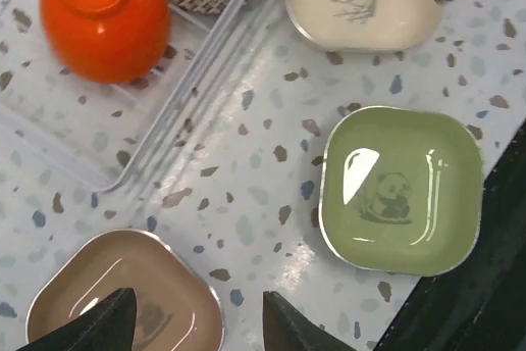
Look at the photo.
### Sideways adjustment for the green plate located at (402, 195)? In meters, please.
Maybe 0.184 m right.

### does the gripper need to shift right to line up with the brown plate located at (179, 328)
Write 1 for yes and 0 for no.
0

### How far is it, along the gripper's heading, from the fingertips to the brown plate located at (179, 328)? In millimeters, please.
94 mm from the fingertips.

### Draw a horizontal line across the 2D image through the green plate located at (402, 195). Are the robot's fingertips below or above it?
The robot's fingertips appear below the green plate located at (402, 195) in the 2D image.

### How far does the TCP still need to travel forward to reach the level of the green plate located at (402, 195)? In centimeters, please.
I'd say 19.6 cm.

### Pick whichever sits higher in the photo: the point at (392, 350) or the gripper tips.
In the photo, the gripper tips appear higher than the point at (392, 350).

